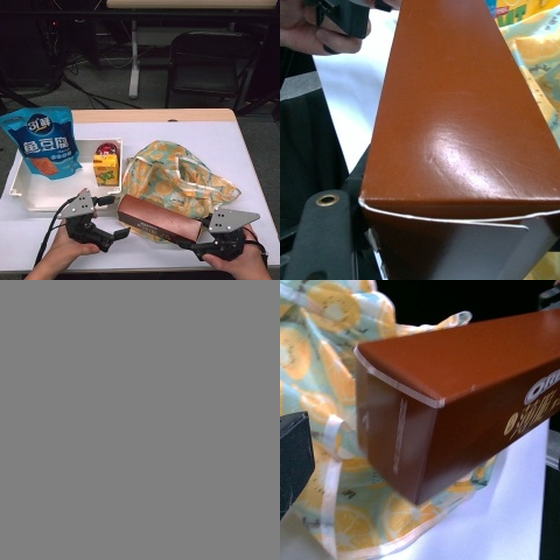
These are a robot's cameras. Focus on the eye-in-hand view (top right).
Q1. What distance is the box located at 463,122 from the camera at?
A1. 3.1 inches.

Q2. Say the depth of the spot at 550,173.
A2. 2.6 inches.

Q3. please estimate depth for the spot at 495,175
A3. 2.6 inches.

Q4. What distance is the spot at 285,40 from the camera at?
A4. 10.9 inches.

